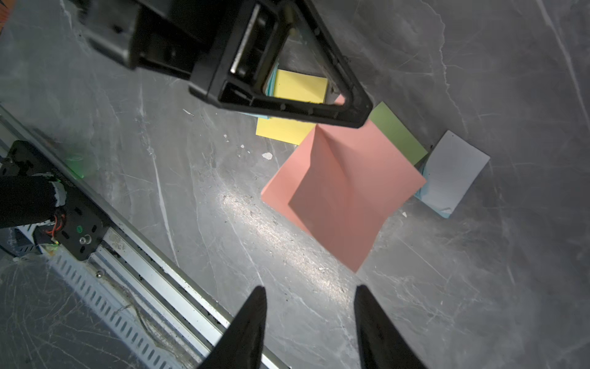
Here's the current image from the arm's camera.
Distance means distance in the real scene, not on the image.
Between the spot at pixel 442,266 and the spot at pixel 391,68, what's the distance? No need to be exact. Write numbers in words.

twenty-two centimetres

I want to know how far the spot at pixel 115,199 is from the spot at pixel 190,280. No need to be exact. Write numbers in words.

sixteen centimetres

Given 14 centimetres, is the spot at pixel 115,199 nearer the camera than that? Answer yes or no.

no

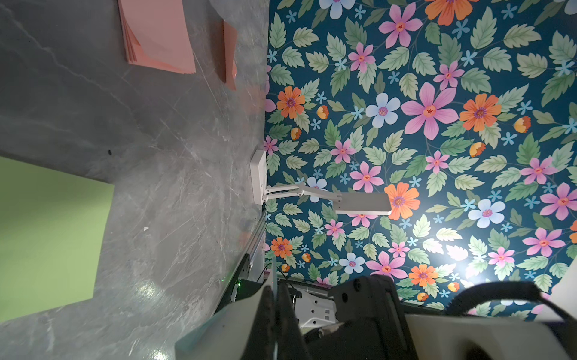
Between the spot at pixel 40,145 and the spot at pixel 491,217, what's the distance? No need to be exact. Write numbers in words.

ninety-four centimetres

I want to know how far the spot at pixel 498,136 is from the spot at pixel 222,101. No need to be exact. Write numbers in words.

seventy-one centimetres

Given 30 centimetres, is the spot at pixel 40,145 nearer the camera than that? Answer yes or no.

yes

